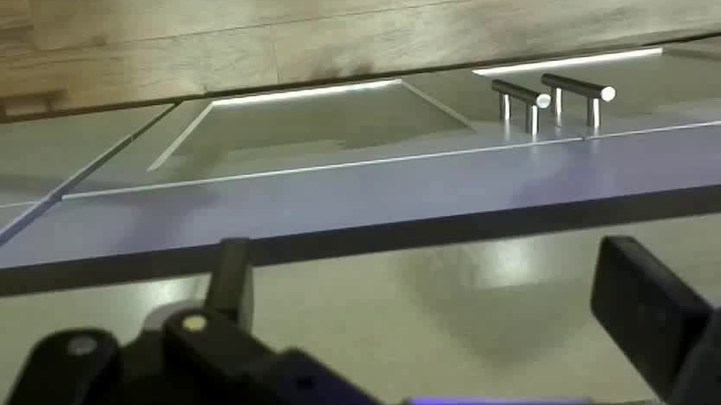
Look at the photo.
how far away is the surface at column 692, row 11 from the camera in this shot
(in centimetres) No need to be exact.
127 centimetres from the camera.
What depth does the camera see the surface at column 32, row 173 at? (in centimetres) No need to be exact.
Looks like 58 centimetres.
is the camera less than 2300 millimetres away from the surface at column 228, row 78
Yes.
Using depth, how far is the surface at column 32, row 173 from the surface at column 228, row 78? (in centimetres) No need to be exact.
My estimate is 66 centimetres.
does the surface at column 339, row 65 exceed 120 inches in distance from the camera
No.
